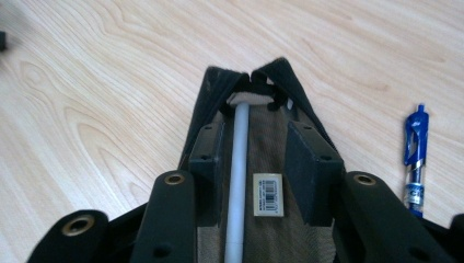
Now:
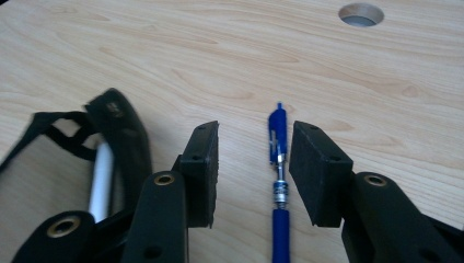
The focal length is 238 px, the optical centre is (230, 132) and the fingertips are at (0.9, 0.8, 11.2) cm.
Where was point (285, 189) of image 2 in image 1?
[421, 192]
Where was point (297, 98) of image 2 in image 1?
[437, 102]
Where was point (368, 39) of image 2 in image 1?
out of view
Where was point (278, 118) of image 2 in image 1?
[418, 121]
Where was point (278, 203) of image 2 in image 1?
[412, 204]
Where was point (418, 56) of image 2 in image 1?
out of view
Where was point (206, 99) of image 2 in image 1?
[338, 80]
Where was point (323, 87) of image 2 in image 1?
out of view
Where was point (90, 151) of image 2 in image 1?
[230, 109]
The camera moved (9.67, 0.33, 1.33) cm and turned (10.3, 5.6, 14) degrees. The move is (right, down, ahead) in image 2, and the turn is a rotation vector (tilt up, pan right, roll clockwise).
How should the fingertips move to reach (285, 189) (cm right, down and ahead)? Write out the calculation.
Match in image 1: (421, 192)
Lens distortion: small
Without the rotation = (421, 192) rotated by (-10.3, -5.6, -14) degrees = (406, 188)
Parallax in x = 406 - 285 = 121 px
Pixels from centre = 406 - 230 = 176 px
Depth = (focal length * move right - pixels from centre * move ahead) / parallax = (238 * 9.67 - 176 * 1.33) / 121 = (2301.46 - 234.08) / 121 = 2067.38 / 121 = 17.1 cm
Right of the camera = (x - centre x) * depth / focal length = (285 - 230) * 17.1 / 238 = 4.0 cm
Down from the camera = (y - centre y) * depth / focal length = (189 - 132) * 17.1 / 238 = 4.1 cm
Offset = (right, down, depth) - fingertips = (4.0, 4.1, 17.1) - (0.9, 0.8, 11.2) = (3.1, 3.3, 5.9) cm
Between the fingers? no
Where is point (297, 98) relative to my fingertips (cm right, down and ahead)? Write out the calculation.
Match in image 1: (437, 102)
Lens distortion: small
Without the rotation = (437, 102) rotated by (-10.3, -5.6, -14) degrees = (388, 103)
Parallax in x = 388 - 297 = 91 px
Pixels from centre = 388 - 230 = 158 px
Depth = (focal length * move right - pixels from centre * move ahead) / parallax = (238 * 9.67 - 158 * 1.33) / 91 = (2301.46 - 210.14) / 91 = 2091.32 / 91 = 23.0 cm
Right of the camera = (x - centre x) * depth / focal length = (297 - 230) * 23.0 / 238 = 6.5 cm
Down from the camera = (y - centre y) * depth / focal length = (98 - 132) * 23.0 / 238 = -3.3 cm
Offset = (right, down, depth) - fingertips = (6.5, -3.3, 23.0) - (0.9, 0.8, 11.2) = (5.6, -4.1, 11.8) cm
Between the fingers? no
